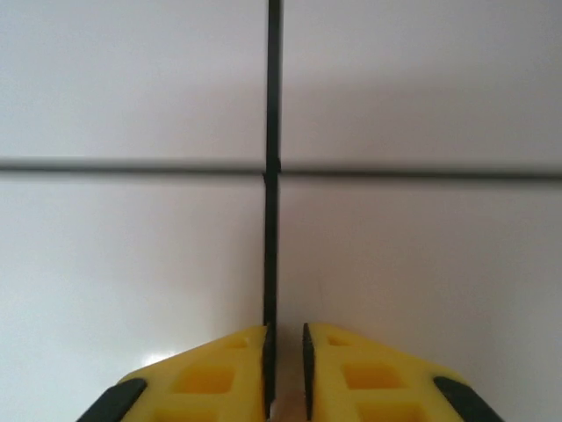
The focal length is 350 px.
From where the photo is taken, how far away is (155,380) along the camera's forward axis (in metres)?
0.063

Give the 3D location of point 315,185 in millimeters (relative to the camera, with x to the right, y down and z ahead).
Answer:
(9, -8, 91)

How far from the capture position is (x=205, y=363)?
7.0 centimetres

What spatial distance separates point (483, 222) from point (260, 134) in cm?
6.1

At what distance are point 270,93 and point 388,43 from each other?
3.2 centimetres

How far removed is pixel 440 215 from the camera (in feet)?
0.287

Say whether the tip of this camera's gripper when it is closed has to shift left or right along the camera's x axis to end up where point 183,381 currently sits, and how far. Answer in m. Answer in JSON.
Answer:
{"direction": "left", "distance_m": 0.021}

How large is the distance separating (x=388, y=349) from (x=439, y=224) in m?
0.034

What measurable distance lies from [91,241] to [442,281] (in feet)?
0.324

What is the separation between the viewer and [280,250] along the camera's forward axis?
9.4 cm

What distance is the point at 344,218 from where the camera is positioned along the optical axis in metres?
0.091

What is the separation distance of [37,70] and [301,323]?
105 millimetres

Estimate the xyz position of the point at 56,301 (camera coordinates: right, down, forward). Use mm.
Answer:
(-69, 27, 106)

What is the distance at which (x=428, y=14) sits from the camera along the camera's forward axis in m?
0.084

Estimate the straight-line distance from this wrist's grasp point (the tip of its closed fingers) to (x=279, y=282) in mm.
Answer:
16

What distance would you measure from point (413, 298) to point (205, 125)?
0.072 metres

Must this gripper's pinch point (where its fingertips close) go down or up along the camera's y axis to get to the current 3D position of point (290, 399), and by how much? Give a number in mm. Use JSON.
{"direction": "down", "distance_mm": 18}

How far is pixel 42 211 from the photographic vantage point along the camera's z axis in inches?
4.07

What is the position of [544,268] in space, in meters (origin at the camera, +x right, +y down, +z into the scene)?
(0.065, 0.013, 0.085)

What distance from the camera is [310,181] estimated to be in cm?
9.1

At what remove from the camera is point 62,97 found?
99mm

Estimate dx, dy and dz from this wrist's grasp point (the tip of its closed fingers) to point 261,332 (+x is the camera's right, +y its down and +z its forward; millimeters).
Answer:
(-7, -6, -10)
